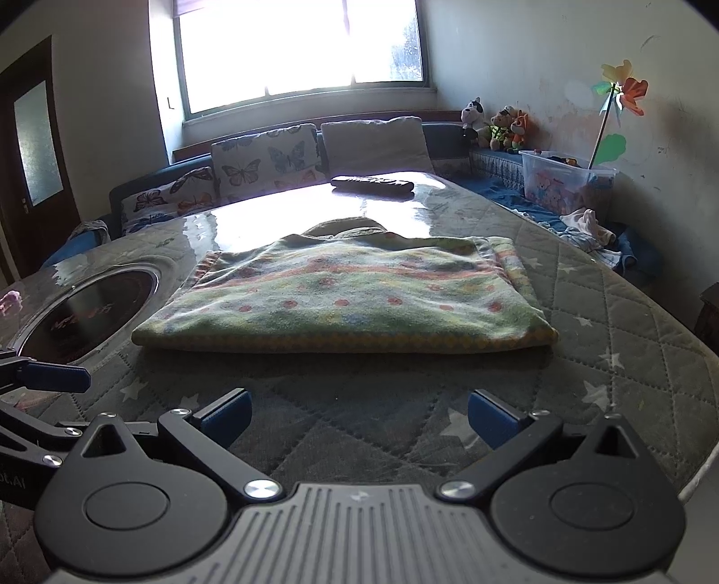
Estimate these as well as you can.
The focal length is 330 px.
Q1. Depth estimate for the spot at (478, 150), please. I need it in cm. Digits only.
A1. 183.7

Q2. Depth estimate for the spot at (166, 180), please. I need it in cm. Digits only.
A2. 165.9

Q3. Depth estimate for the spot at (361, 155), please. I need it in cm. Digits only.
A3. 177.5

